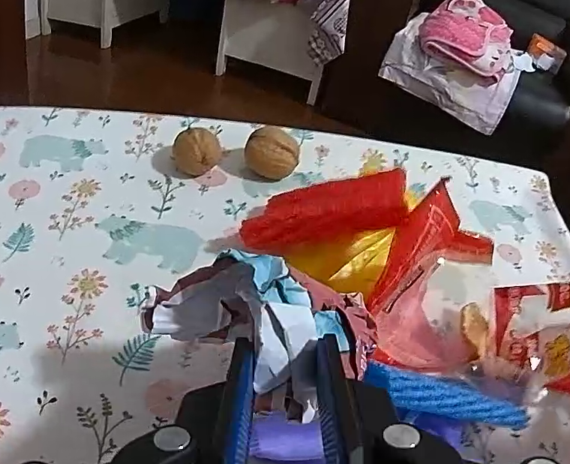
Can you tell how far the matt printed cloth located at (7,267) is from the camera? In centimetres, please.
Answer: 22.8 centimetres
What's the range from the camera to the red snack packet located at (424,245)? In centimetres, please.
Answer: 20.3 centimetres
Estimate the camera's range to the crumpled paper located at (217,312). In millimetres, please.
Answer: 135 millimetres
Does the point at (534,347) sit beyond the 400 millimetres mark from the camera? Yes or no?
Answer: no
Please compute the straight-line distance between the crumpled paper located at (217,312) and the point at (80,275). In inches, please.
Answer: 5.4 inches
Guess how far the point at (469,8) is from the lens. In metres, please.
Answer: 1.290 metres
